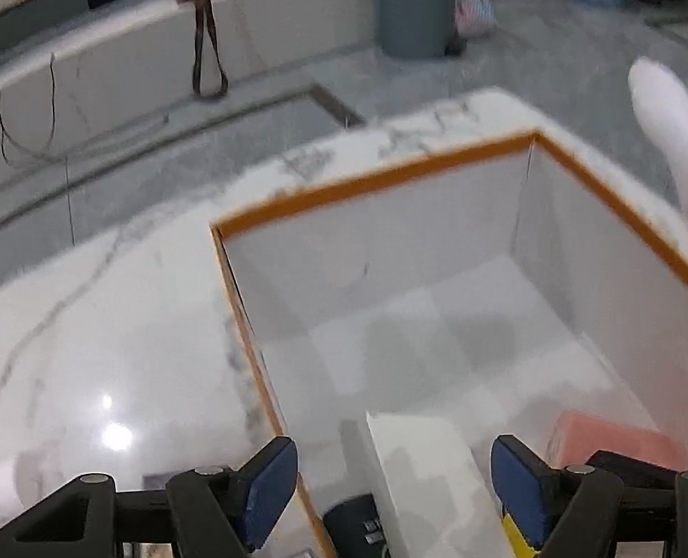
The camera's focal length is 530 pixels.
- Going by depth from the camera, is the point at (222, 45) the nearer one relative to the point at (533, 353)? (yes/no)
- no
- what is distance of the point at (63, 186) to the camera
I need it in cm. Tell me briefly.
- Estimated at 131.1 cm.
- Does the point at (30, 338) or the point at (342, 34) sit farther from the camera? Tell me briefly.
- The point at (342, 34).
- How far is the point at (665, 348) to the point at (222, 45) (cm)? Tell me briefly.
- Somewhere around 153.6 cm.
